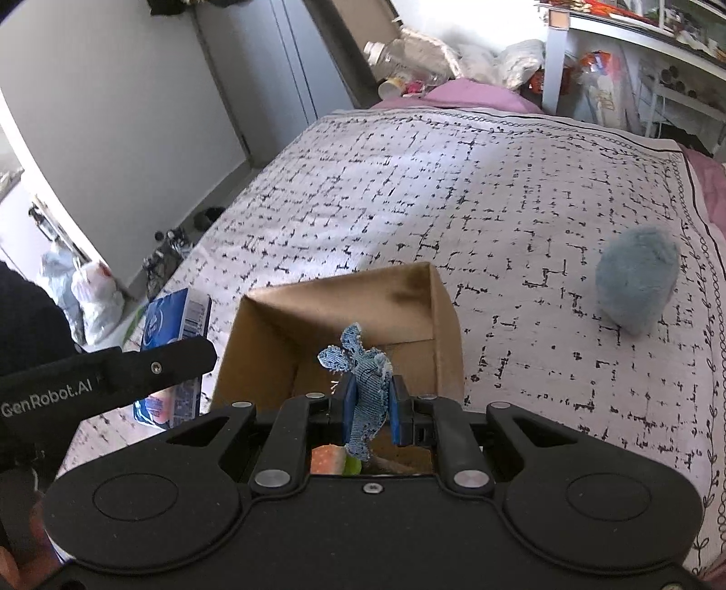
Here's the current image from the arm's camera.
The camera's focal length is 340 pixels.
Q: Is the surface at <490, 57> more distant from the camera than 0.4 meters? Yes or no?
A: yes
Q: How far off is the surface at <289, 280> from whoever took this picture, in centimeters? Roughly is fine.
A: That's 38 centimeters.
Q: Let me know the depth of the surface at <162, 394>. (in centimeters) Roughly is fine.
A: Around 13 centimeters.
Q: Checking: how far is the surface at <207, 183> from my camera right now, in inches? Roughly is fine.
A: That's 56 inches.
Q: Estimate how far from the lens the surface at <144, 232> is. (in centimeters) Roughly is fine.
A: 117 centimeters from the camera.
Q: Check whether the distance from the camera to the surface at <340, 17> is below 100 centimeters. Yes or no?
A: yes
